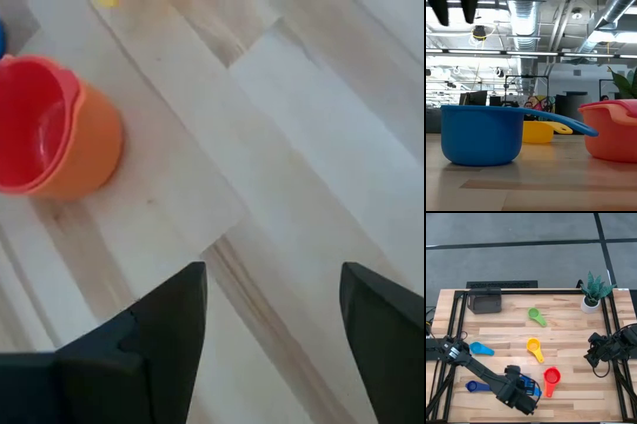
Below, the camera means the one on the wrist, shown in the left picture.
What is the remaining forward travel for the fingers to reach the orange cup at pixel 87,146? A rough figure will do. Answer in a sentence.
The along-axis distance from the fingertips to the orange cup at pixel 87,146 works out to 14 cm.
What is the remaining forward travel for the fingers to reach the red cup at pixel 29,123? A rough figure will do. Answer in a sentence.
The along-axis distance from the fingertips to the red cup at pixel 29,123 works out to 17 cm.
From the hand camera, give the red cup at pixel 29,123's vertical offset from the gripper centerline. A rough figure will do. Answer in a sentence.
In the wrist camera image, the vertical offset of the red cup at pixel 29,123 from the gripper's pointing line is 2 cm up.
I need to center on the red cup at pixel 29,123. Shift left or right? Answer in a sentence.
With the gripper as reference, the red cup at pixel 29,123 sits to the left.
Which way to the orange cup at pixel 87,146 from the tool tip, left or right? Answer in a sentence.
With the gripper as reference, the orange cup at pixel 87,146 sits to the left.
